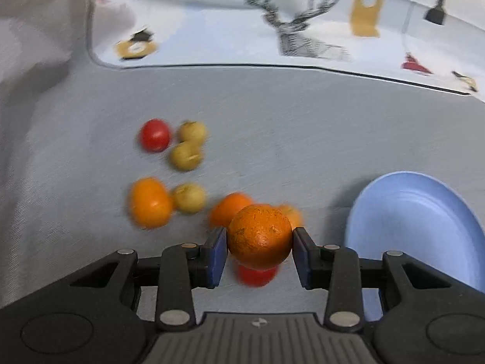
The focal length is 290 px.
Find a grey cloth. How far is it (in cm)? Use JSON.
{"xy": [50, 157], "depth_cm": 22.4}
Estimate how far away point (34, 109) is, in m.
0.208
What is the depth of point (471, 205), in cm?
31.4
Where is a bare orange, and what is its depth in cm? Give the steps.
Pixel: (218, 216)
Edges: (211, 225), (245, 194)
Span in pixels = sqrt((245 - 211)^2 + (225 - 194)^2) = 46 px
Physical span: about 3.7 cm
Depth = focal length * physical span / span in pixels = 290 * 3.7 / 46 = 23.3 cm
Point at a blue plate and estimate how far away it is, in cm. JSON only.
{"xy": [410, 213], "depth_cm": 28.2}
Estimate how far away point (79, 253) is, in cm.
19.4
